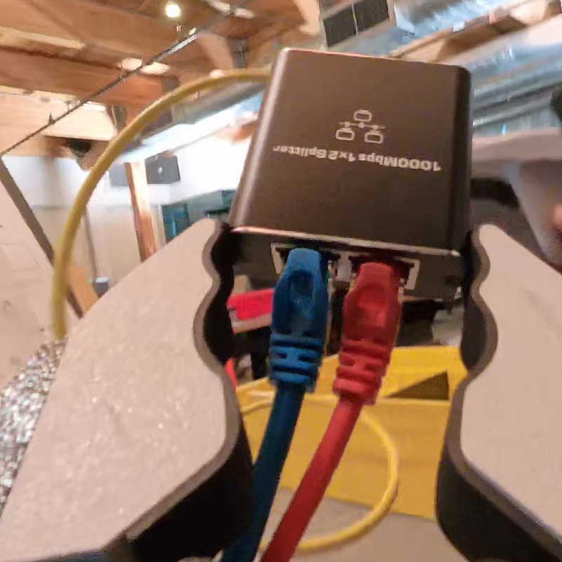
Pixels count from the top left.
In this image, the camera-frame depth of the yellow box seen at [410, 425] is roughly 18in.
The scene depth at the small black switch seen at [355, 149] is 5in.
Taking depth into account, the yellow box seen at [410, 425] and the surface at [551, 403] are 15in apart.
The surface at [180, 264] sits 4in from the camera.
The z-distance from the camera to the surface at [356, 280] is 5in.
